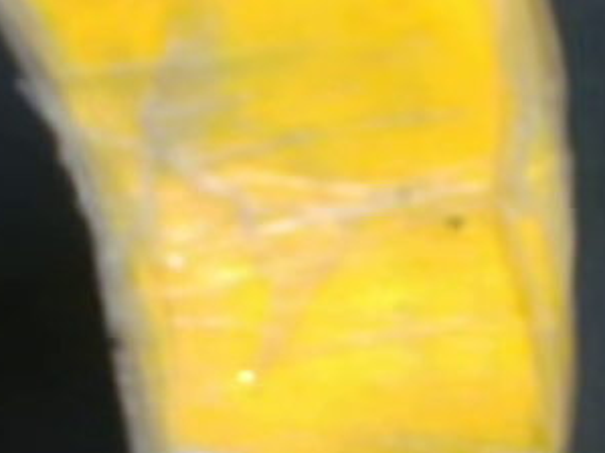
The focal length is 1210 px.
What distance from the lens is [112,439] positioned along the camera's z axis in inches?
13.25

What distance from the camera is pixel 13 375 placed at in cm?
33.0

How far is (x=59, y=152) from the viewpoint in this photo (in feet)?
1.042

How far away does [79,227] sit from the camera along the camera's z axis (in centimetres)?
32.2

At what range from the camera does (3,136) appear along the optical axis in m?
0.315

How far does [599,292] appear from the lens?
1.083ft

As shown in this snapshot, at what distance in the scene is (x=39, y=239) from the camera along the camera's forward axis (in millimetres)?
322

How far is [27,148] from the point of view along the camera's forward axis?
1.037ft

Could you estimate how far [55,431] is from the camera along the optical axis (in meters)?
0.335
